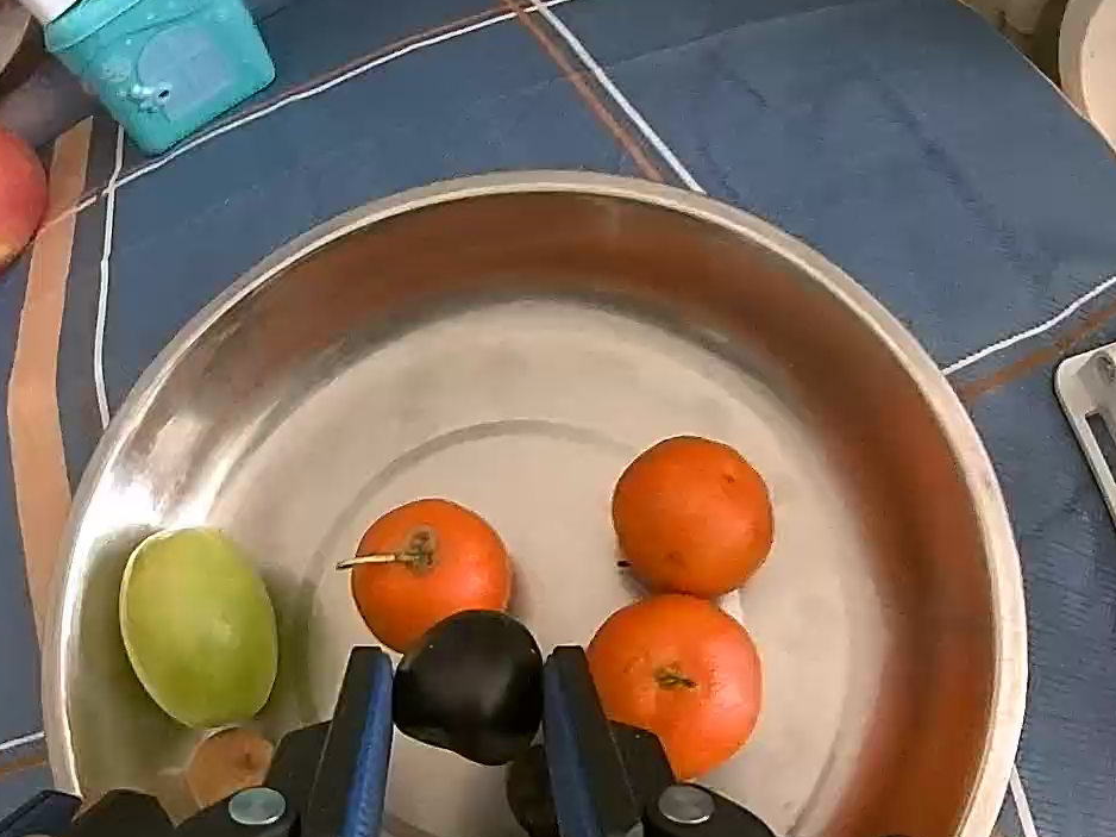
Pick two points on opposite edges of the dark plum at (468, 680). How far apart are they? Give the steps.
Actual size: about 2.5 cm
Opposite edges: (465, 757), (472, 611)
Size in pixels = sqrt((472 - 465)^2 + (757 - 611)^2) = 146 px
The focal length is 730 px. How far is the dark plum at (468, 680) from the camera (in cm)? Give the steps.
Depth = focal length * actual size / size in pixels = 730 * 2.5 / 146 = 12.5 cm
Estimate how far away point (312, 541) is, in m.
0.196
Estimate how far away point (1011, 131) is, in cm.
18.7
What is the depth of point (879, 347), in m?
0.145
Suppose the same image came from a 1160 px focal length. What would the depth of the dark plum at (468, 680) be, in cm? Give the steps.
Depth = focal length * actual size / size in pixels = 1160 * 2.5 / 146 = 19.9 cm
